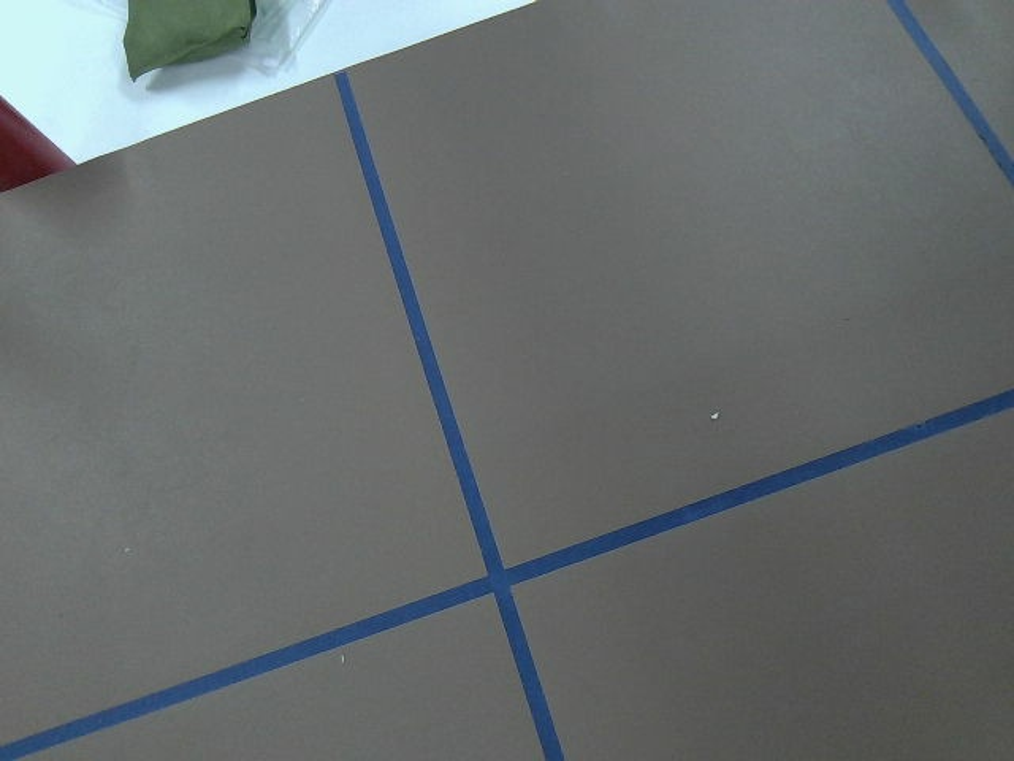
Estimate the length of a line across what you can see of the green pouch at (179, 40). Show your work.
Actual span ≈ 12.2 cm
Endpoints: (122, 40), (249, 40)
Span in the image = 249 - 122 = 127 px
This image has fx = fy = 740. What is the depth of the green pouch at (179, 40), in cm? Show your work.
Depth = focal length * actual span / span in the image = 740 * 12.2 / 127 = 71.1 cm
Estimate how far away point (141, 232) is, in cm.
53.8
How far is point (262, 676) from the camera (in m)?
0.431
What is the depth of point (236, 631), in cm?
44.1
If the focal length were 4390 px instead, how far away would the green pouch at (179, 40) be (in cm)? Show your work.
Depth = focal length * actual span / span in the image = 4390 * 12.2 / 127 = 421.7 cm
